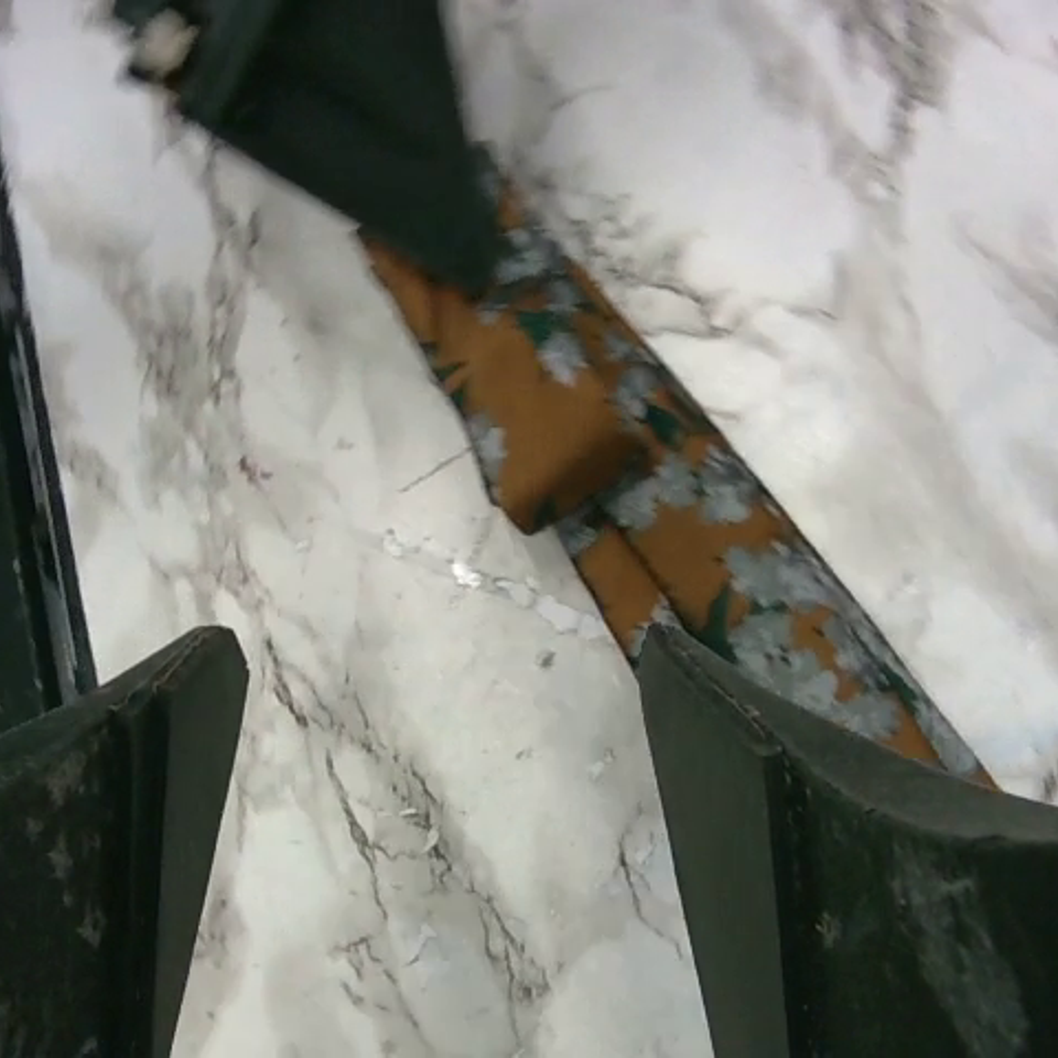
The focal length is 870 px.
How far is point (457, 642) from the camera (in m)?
0.24
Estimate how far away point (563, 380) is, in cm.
19.7
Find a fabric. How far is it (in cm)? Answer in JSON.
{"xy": [591, 446], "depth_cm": 19.2}
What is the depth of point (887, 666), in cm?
17.9
